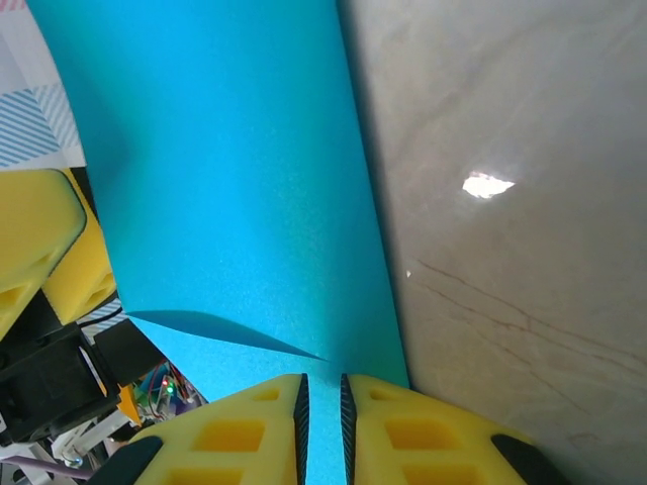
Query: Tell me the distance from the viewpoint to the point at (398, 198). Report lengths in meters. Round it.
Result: 0.06 metres
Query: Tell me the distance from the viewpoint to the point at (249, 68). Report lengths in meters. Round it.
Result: 0.06 metres
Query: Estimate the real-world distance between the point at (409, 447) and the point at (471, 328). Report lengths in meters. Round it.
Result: 0.03 metres
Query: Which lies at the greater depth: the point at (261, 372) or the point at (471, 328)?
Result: The point at (261, 372)
